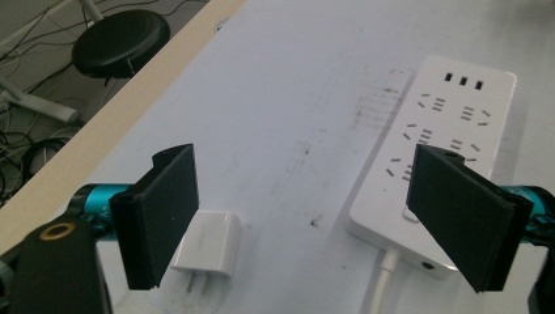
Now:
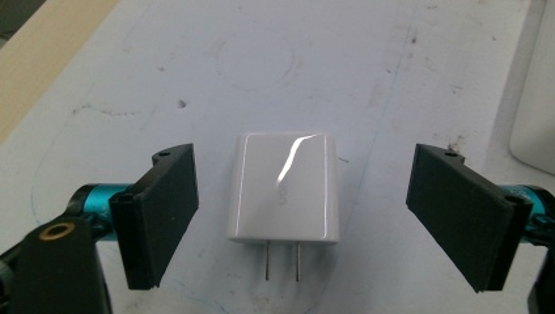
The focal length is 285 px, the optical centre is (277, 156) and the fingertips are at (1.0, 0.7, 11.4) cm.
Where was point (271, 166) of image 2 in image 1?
[198, 228]
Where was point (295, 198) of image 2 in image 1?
[206, 247]
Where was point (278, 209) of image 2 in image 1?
[196, 252]
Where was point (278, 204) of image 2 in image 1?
[196, 250]
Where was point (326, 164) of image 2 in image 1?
[226, 229]
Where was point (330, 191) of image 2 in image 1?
[225, 245]
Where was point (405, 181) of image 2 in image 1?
[282, 241]
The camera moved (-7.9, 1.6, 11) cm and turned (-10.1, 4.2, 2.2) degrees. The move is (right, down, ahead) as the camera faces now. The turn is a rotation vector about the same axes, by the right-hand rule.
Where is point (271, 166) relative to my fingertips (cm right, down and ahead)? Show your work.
Match in image 1: (198, 228)
Lens distortion: small
With the camera's turn undone = (198, 228) rotated by (10.1, -4.2, -2.2) degrees = (180, 181)
Parallax in x = 180 - 271 = -91 px
Pixels from centre = 180 - 277 = -97 px
Depth = (focal length × move right - pixels from centre × move ahead) / parallax = (285 × (-7.9) - (-97) × 11) / (-91) = (-2251.5 - (-1067)) / (-91) = -1184.5 / (-91) = 13.0 cm
Right of the camera = (x - centre x) × depth / focal length = (271 - 277) × 13.0 / 285 = -0.3 cm
Down from the camera = (y - centre y) × depth / focal length = (166 - 156) × 13.0 / 285 = 0.5 cm
From the fingertips = (right, down, depth) - fingertips = (-0.3, 0.5, 13.0) - (1.0, 0.7, 11.4) = (-1.3, -0.2, 1.6) cm
Is that point where the fingertips would close? no
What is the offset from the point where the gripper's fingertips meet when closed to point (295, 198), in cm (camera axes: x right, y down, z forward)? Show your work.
Match in image 1: (206, 247)
Lens distortion: small
With the camera's turn undone = (206, 247) rotated by (10.1, -4.2, -2.2) degrees = (189, 198)
Parallax in x = 189 - 295 = -106 px
Pixels from centre = 189 - 277 = -88 px
Depth = (focal length × move right - pixels from centre × move ahead) / parallax = (285 × (-7.9) - (-88) × 11) / (-106) = (-2251.5 - (-968)) / (-106) = -1283.5 / (-106) = 12.1 cm
Right of the camera = (x - centre x) × depth / focal length = (295 - 277) × 12.1 / 285 = 0.8 cm
Down from the camera = (y - centre y) × depth / focal length = (198 - 156) × 12.1 / 285 = 1.8 cm
From the fingertips = (right, down, depth) - fingertips = (0.8, 1.8, 12.1) - (1.0, 0.7, 11.4) = (-0.2, 1.1, 0.7) cm
Is that point where the fingertips would close? maybe
